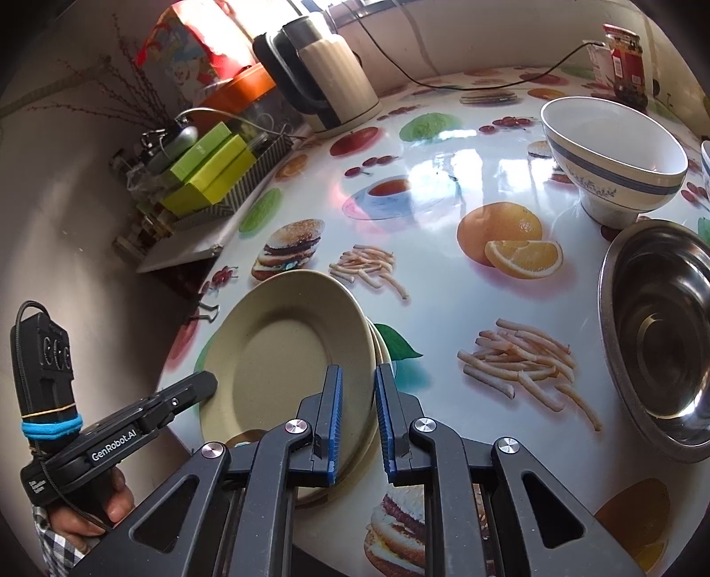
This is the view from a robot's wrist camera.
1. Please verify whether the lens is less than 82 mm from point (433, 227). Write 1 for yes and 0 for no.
0
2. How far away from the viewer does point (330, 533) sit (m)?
0.117
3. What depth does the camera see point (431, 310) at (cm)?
16.7
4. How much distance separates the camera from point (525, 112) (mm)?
231
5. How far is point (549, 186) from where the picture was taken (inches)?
6.6
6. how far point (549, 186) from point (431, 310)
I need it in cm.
15.0
